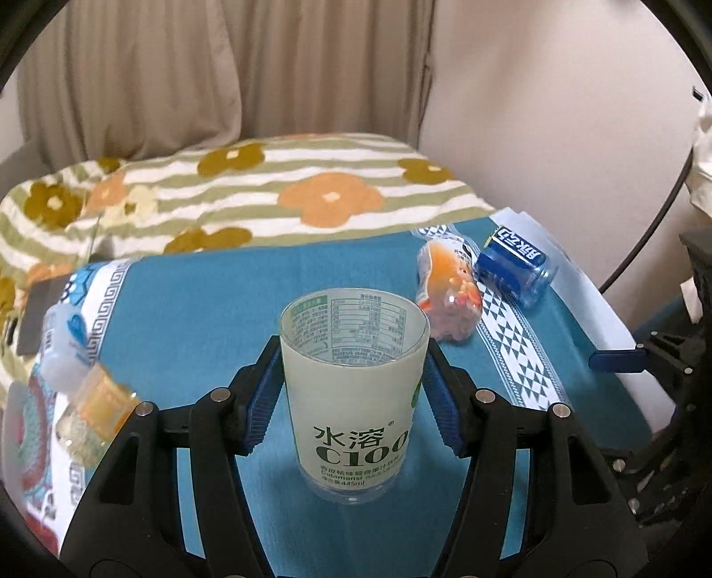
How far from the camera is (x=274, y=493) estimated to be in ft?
0.449

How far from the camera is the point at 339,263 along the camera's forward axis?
304 mm

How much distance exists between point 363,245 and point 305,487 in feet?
0.873

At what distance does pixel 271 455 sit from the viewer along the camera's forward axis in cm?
15.8

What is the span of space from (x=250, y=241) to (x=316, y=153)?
1.634 feet

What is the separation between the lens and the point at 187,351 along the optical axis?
0.206 metres

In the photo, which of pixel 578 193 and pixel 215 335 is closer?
pixel 215 335

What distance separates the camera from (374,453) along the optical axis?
0.092 meters

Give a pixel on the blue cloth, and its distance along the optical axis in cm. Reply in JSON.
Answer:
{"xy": [200, 303], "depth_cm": 24.6}

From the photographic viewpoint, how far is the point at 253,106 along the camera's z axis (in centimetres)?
106.3

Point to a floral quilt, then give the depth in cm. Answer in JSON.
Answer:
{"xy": [267, 196], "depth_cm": 73.0}

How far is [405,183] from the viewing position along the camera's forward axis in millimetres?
836

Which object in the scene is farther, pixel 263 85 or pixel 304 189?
pixel 263 85

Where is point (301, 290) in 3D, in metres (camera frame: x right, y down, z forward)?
(-0.053, 0.017, 0.272)

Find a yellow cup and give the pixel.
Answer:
[96,409]

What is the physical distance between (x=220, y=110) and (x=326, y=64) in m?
0.532

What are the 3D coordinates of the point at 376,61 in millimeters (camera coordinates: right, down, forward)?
(107, -1037, 1049)

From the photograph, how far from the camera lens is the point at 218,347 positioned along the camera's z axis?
0.215m

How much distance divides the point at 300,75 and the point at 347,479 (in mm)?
1394

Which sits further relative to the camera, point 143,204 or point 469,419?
point 143,204
